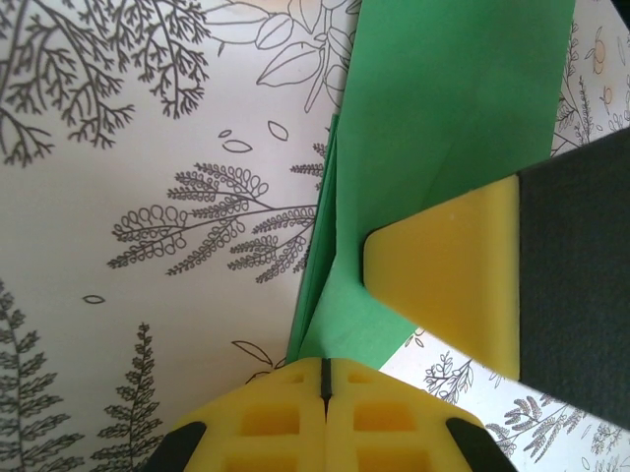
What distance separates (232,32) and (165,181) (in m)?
0.033

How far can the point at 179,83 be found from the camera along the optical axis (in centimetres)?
7.2

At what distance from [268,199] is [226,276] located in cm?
1.9

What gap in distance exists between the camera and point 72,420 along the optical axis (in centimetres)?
6.8

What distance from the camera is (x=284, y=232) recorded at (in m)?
0.087

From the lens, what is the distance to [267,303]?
0.087m

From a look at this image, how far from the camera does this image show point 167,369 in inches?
2.99

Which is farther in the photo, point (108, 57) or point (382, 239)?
point (382, 239)

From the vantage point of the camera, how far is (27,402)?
0.209 ft

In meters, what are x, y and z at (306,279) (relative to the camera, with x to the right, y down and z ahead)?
(-0.003, 0.010, 0.092)

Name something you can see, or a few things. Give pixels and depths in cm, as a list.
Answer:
- table [148,197]: 7.1 cm
- green paper [443,118]: 11.1 cm

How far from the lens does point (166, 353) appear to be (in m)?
0.076

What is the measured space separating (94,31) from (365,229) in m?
0.069

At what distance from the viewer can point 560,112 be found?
0.150 metres

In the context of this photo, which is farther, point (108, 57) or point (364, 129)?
point (364, 129)

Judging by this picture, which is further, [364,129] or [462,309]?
[364,129]

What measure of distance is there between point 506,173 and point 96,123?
12.1 centimetres

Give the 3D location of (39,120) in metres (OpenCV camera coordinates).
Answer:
(-0.045, -0.019, 0.061)
